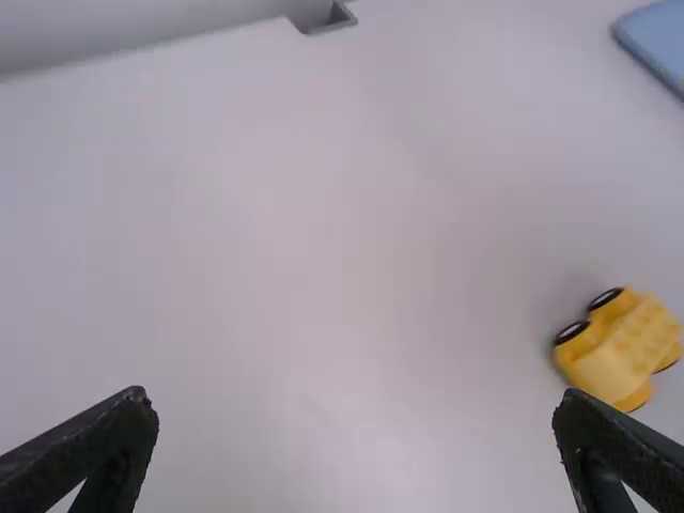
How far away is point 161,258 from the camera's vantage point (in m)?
0.251

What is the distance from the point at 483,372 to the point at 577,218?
0.184 metres

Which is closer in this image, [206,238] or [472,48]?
[206,238]

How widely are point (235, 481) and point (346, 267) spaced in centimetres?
14.1

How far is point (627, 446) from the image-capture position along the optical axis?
0.232 feet

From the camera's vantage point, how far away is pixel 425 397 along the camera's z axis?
0.846ft

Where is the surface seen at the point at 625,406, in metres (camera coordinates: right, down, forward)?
(0.175, 0.093, 0.263)

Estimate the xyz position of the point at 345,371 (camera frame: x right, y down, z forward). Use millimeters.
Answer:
(-3, 67, 251)

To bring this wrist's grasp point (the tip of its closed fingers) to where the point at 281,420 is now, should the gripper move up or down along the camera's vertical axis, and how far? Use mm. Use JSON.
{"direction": "down", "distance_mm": 54}

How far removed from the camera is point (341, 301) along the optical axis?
270mm

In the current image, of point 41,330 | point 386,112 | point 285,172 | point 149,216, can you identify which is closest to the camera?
point 41,330

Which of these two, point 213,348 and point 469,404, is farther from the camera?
point 469,404

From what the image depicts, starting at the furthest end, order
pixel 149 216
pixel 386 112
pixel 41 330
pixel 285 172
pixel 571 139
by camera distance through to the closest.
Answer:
pixel 571 139
pixel 386 112
pixel 285 172
pixel 149 216
pixel 41 330

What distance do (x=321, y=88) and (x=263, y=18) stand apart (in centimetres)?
10.7

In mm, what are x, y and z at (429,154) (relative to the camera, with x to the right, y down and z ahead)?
(66, -89, 351)

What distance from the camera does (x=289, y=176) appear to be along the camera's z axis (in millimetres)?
302

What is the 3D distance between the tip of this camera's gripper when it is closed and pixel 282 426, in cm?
15.0

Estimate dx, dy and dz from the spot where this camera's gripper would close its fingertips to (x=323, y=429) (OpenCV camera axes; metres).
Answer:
(-0.016, 0.060, 0.138)

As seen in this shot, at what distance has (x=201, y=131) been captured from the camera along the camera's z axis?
0.299 m

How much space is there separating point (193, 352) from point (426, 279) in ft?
0.524

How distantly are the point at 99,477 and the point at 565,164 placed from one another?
0.427 metres

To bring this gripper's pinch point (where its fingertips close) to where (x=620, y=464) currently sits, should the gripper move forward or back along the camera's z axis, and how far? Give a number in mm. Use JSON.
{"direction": "back", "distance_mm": 22}

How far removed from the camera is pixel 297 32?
1.230 feet

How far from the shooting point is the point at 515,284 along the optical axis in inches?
12.43

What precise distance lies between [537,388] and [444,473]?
0.299ft

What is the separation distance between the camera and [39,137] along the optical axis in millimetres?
263
